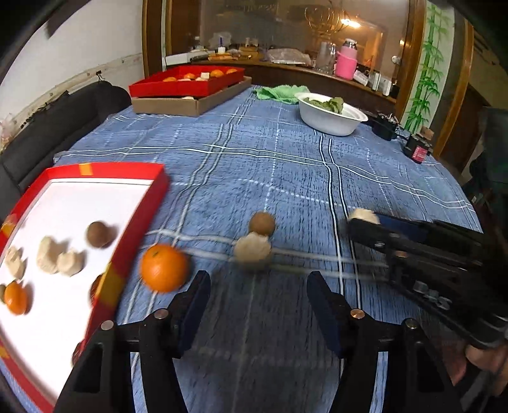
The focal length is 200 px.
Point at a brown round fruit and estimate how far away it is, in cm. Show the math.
Position in the image: (261, 222)
Edges: (249, 220), (275, 226)
Size in the image = sqrt((275 - 249)**2 + (226 - 220)**2) = 27 px
Real size ~ 2.0 cm
Distance from the camera = focal length * real size / size in the image = 200 * 2.0 / 27 = 14.8 cm
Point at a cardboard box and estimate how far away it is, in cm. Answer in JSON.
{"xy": [190, 106], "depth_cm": 31.6}
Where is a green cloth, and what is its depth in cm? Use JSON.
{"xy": [279, 92], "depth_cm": 42.7}
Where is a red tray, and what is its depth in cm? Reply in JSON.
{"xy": [156, 190], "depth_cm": 16.6}
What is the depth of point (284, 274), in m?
0.14
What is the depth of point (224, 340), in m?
0.11
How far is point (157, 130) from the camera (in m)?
0.28
